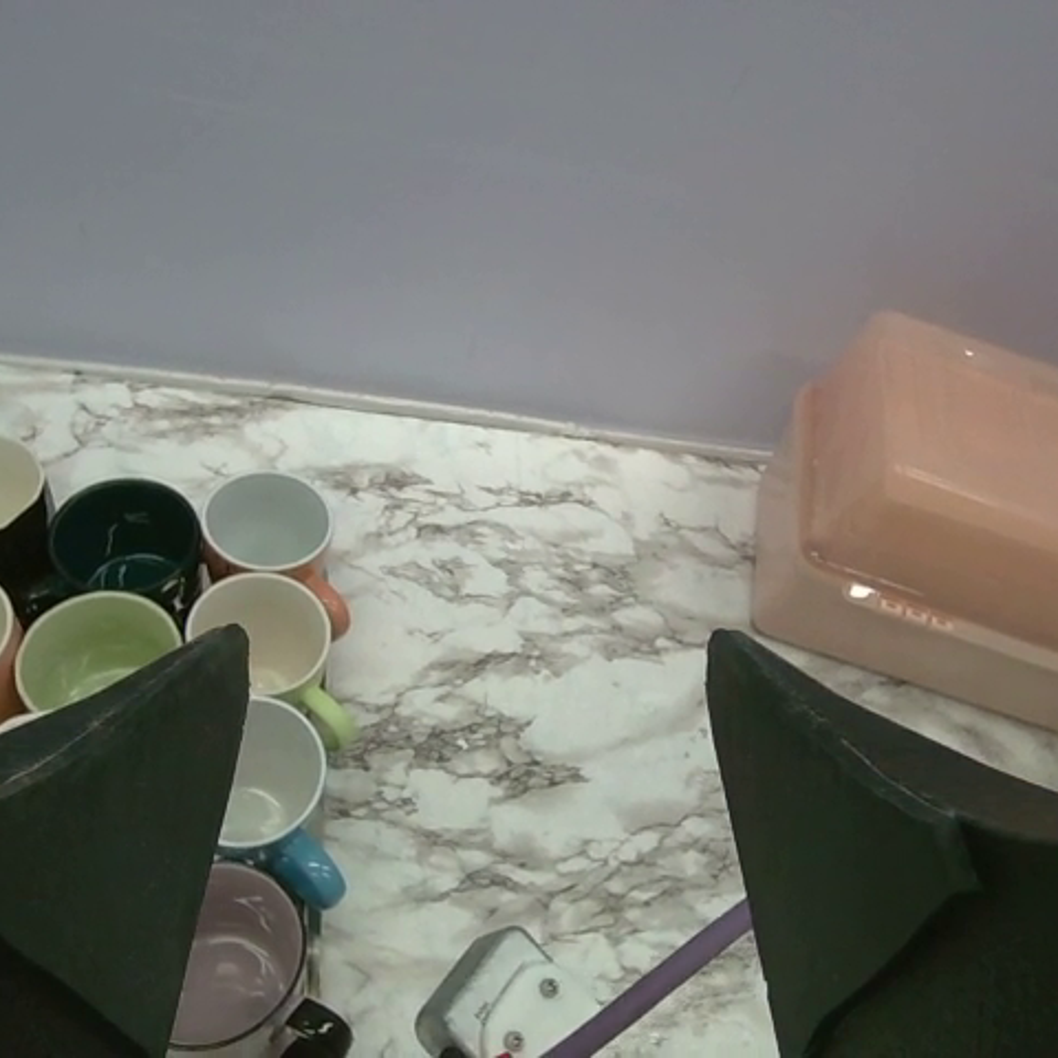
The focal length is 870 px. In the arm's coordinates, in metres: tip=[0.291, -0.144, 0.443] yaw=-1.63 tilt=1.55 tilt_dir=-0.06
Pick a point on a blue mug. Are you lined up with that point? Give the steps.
Blue mug: pixel (281, 772)
Spot straight below the gripper: (328, 1012)
Offset right in the image ≈ -0.041 m
Offset up in the image ≈ 0.119 m
Image right, in the arm's axes = (cos(yaw), sin(yaw)) = (cos(-1.63), sin(-1.63)) = (-0.059, -0.998)
Image up, in the arm's axes = (-sin(yaw), cos(yaw)) = (0.998, -0.059)
Move = offset right · image right + offset up · image up = -0.041 · (-0.059, -0.998) + 0.119 · (0.998, -0.059) = (0.121, 0.034) m
Goal = tip + move = (0.291, -0.144) + (0.121, 0.034) = (0.412, -0.110) m
Distance to move = √(0.121² + 0.034²) = 0.126 m
Lined up (within 0.02 m)? 0.126 ≥ 0.02, so no
